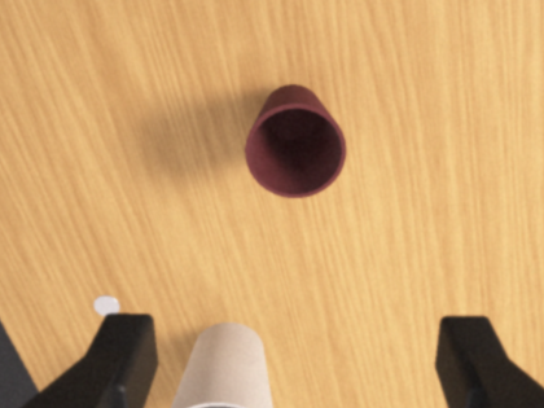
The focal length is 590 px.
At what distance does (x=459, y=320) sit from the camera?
0.410 feet

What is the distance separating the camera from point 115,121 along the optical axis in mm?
455

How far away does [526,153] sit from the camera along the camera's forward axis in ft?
1.52

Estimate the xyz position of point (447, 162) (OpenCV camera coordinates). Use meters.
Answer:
(0.140, -0.033, 0.468)

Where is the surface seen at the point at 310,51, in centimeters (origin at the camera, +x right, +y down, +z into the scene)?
(2.8, -11.1, 43.0)

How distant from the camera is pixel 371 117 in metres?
0.45

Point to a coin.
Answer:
[106, 305]

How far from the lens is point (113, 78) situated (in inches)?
17.34

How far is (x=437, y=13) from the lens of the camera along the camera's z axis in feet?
1.37

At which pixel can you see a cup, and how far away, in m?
(294, 144), 0.450 m

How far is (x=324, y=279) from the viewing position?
1.700 feet

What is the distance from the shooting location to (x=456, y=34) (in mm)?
424
